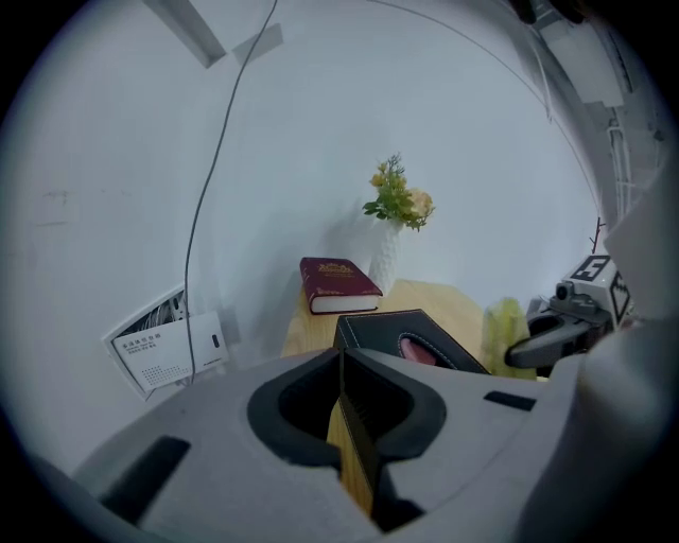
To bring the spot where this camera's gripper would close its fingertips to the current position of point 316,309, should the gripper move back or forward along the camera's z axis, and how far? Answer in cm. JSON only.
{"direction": "forward", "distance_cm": 20.0}

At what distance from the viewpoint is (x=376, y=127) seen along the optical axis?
1.317 ft

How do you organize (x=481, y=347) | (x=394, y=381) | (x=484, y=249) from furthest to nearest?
(x=484, y=249)
(x=481, y=347)
(x=394, y=381)

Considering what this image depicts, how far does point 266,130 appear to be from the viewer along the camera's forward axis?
1.240 ft

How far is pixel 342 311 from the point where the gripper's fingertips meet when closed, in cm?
22.3

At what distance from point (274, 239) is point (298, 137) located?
13.12 inches

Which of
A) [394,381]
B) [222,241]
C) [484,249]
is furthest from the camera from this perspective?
[484,249]

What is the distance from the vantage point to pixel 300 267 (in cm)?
44.5

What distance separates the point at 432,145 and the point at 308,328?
2.191 ft

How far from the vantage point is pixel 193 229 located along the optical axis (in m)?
0.27

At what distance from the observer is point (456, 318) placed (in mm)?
371

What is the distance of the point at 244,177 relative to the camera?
0.42 meters

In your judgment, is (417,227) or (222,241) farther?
(222,241)

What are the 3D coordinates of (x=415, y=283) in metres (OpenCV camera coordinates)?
(0.279, 0.048, 0.557)

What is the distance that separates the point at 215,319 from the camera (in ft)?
1.21

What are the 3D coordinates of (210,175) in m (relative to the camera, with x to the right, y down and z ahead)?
(-0.271, -0.201, 0.253)

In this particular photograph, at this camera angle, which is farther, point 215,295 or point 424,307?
point 215,295

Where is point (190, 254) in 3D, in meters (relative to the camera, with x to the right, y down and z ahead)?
(-0.514, -0.058, 0.434)

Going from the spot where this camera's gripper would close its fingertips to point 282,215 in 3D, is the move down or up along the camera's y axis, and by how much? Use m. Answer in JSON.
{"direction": "up", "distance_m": 0.227}

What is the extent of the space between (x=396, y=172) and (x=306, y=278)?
0.31 meters

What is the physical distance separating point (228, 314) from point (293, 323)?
48.6cm

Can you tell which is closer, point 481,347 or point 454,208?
point 481,347

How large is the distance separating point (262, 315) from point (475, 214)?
938 mm

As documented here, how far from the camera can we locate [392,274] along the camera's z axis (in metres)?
0.38

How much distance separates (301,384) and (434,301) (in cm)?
49.3

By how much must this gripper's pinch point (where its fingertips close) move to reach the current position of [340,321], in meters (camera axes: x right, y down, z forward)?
(-0.008, -0.001, 0.050)

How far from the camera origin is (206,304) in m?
0.48
